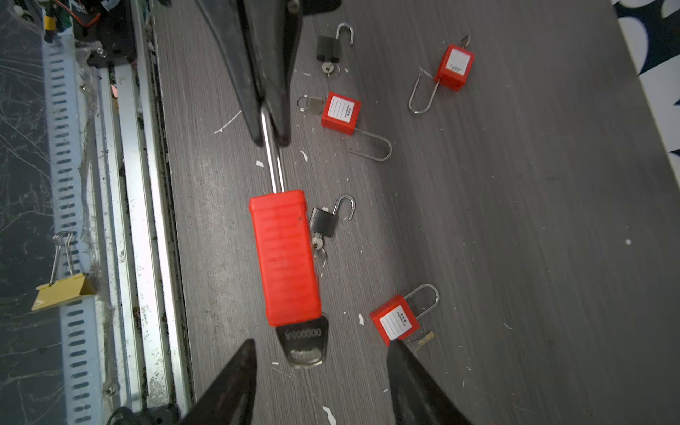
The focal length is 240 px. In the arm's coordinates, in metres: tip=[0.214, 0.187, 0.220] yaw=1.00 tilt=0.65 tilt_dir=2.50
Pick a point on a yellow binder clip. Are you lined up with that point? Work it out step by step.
Yellow binder clip: pixel (64, 289)
Where the gripper would land, going straight down: (322, 350)
Offset right in the picture ≈ -0.280 m
Offset up in the picture ≈ 0.003 m
Picture right, in the arm's axes = (cos(yaw), sin(yaw)) = (cos(1.00), sin(1.00)) = (0.540, 0.841)
Picture up, in the arm's axes = (-sin(yaw), cos(yaw)) = (-0.841, 0.540)
Move = offset right × picture right + offset up × picture up = -0.280 × (0.540, 0.841) + 0.003 × (-0.841, 0.540) = (-0.154, -0.234) m
Goal = tip + move = (0.214, 0.187) + (-0.154, -0.234) = (0.060, -0.047) m
Distance to move = √((-0.154)² + (-0.234)²) = 0.280 m
Lined up (within 0.02 m)? 0.280 ≥ 0.02, so no
